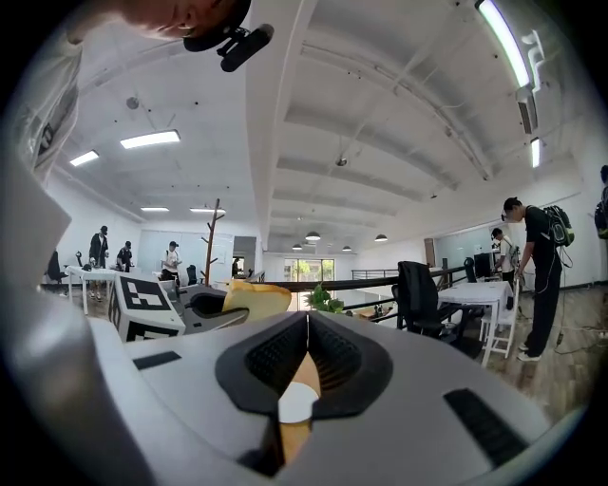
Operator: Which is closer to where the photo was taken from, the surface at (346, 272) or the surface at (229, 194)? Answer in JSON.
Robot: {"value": "surface at (229, 194)"}
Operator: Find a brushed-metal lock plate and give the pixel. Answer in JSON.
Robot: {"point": null}
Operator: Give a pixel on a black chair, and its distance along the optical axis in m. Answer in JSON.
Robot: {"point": [417, 293], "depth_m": 1.0}
